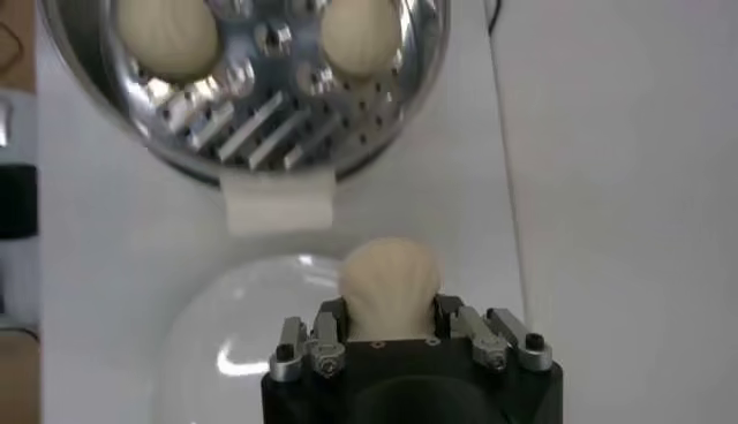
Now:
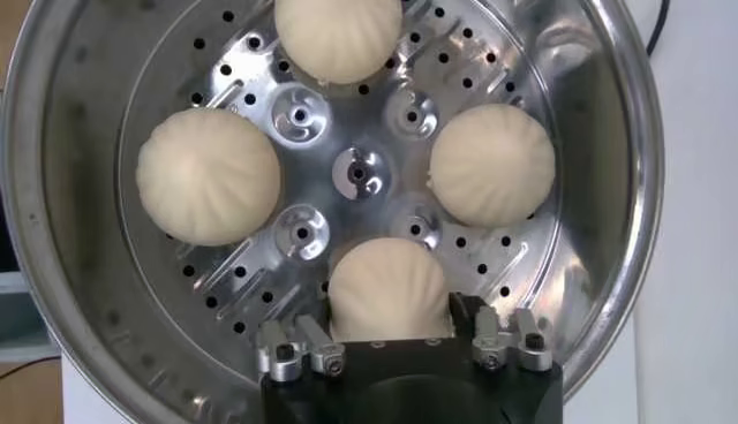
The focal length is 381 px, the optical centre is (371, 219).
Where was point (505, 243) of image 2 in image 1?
[378, 89]
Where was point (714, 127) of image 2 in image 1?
[559, 66]
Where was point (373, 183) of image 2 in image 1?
[282, 47]
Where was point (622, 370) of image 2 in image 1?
[506, 247]
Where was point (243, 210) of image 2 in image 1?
[191, 42]
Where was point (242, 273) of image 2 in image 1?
[190, 97]
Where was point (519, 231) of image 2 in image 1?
[384, 77]
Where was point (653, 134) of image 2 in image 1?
out of view
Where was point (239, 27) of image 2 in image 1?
out of view
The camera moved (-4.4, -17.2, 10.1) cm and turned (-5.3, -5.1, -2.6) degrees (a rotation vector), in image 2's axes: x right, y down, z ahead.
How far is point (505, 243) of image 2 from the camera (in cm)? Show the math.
Same point in image 1: (378, 89)
Lens distortion: small
Corrected for the turn = (378, 89) rotated by (5.3, 5.1, 2.6) degrees = (420, 49)
Parallax in y = 49 - 243 = -194 px
Pixels from centre = 49 - 219 = -170 px
Depth = (focal length * move down - pixels from centre * move ahead) / parallax = (381 * (-17.2) - (-170) * 10.1) / (-194) = (-6553.2 - (-1717)) / (-194) = -4836.2 / (-194) = 24.9 cm
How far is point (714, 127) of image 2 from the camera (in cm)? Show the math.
Same point in image 1: (559, 66)
Lens distortion: small
Corrected for the turn = (559, 66) rotated by (5.3, 5.1, 2.6) degrees = (621, 24)
Parallax in y = 24 - 127 = -103 px
Pixels from centre = 24 - 219 = -195 px
Depth = (focal length * move down - pixels from centre * move ahead) / parallax = (381 * (-17.2) - (-195) * 10.1) / (-103) = (-6553.2 - (-1969.5)) / (-103) = -4583.7 / (-103) = 44.5 cm
